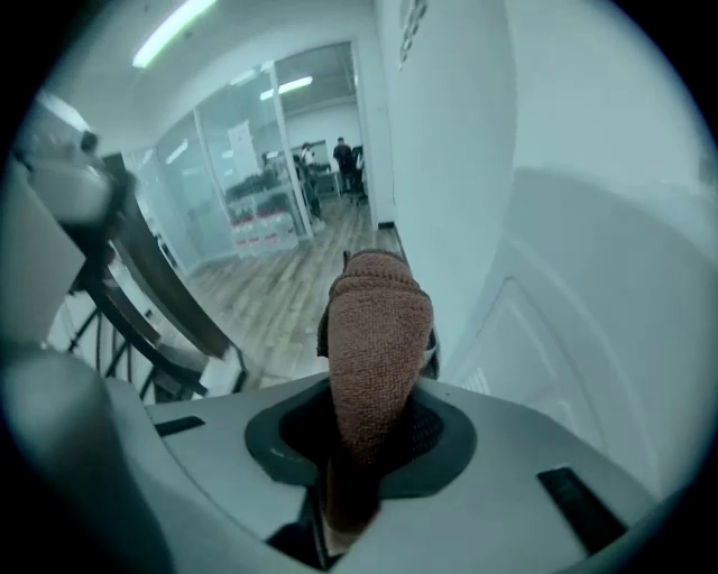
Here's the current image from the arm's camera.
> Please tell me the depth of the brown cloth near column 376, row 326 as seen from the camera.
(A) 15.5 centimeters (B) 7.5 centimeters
(B) 7.5 centimeters
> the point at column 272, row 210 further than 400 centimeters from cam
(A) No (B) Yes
(A) No
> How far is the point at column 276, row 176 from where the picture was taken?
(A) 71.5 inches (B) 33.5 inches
(A) 71.5 inches
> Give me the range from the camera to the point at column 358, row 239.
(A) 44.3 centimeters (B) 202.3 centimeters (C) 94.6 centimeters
(B) 202.3 centimeters
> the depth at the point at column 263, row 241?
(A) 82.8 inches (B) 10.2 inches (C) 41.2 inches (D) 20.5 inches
(A) 82.8 inches
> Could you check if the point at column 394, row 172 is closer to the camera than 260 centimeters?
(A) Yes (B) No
(A) Yes
